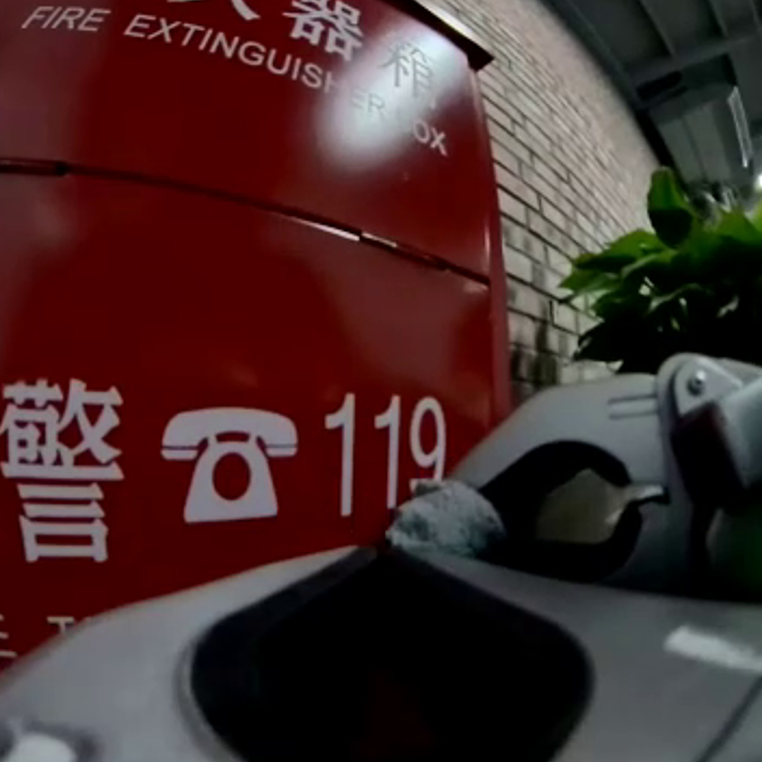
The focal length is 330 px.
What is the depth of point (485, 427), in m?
0.177
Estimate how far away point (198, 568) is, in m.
0.099
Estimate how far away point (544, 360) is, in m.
0.571
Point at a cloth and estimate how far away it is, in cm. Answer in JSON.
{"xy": [442, 522], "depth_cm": 11.1}
